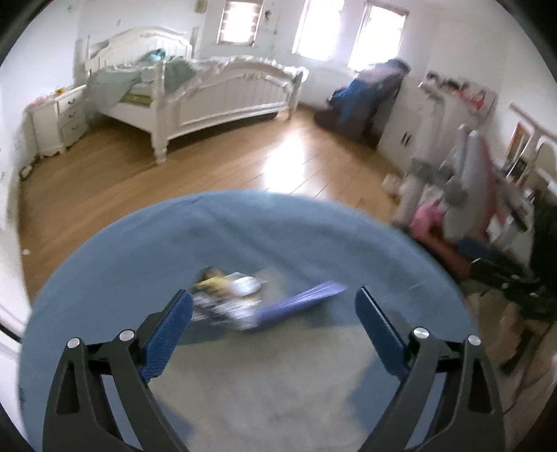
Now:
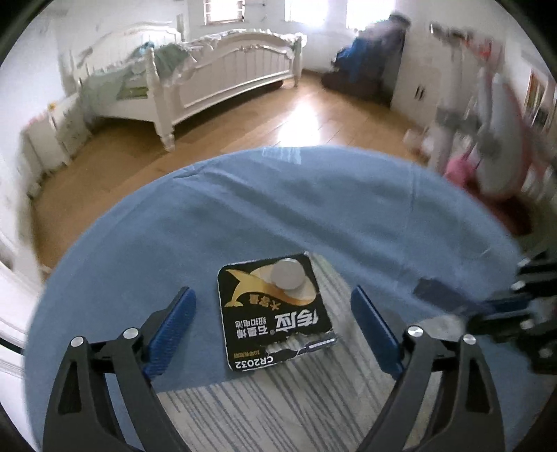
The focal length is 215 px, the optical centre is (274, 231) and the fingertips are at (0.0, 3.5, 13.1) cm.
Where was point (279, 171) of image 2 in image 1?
[253, 211]
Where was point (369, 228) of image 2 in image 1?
[311, 259]
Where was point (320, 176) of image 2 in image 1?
[283, 218]
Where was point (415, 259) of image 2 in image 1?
[347, 285]
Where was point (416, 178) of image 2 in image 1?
[361, 224]
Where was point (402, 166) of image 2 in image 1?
[351, 215]
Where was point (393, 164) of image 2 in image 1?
[342, 214]
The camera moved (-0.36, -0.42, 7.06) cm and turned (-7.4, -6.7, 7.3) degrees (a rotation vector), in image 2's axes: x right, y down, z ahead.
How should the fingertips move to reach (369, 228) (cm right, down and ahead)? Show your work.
Match in image 1: (311, 259)
Lens distortion: too large to triangulate
Depth by eye ≈ 14.9 cm
Right of the camera ≈ 7.1 cm
Down from the camera ≈ -0.2 cm
Offset = (right, down, depth) - fingertips = (7.1, -0.2, 14.9) - (0.0, 3.5, 13.1) = (7.1, -3.7, 1.8) cm
Would closing now pinch that exact spot? no
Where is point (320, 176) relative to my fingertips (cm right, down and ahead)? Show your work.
Match in image 1: (283, 218)
Lens distortion: too large to triangulate
Depth by eye ≈ 17.5 cm
Right of the camera ≈ 3.9 cm
Down from the camera ≈ -4.6 cm
Offset = (right, down, depth) - fingertips = (3.9, -4.6, 17.5) - (0.0, 3.5, 13.1) = (3.9, -8.1, 4.4) cm
Would closing now pinch that exact spot? no
